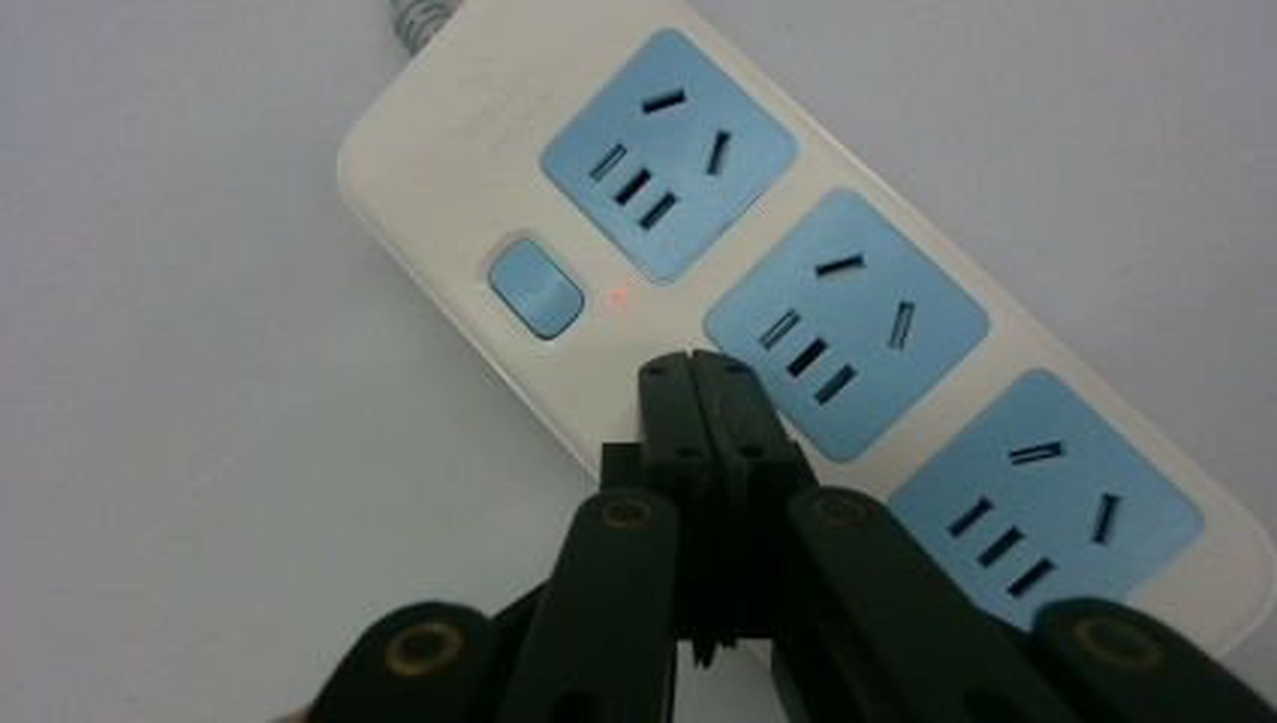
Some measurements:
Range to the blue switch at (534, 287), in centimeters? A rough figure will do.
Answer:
12 centimeters
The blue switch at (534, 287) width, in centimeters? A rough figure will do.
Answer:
1 centimeter
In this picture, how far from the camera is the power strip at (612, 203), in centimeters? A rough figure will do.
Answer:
12 centimeters
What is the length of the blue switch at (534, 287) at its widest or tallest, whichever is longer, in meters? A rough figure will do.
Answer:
0.02 meters
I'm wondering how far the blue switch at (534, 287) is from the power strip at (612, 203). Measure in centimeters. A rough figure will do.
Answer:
2 centimeters
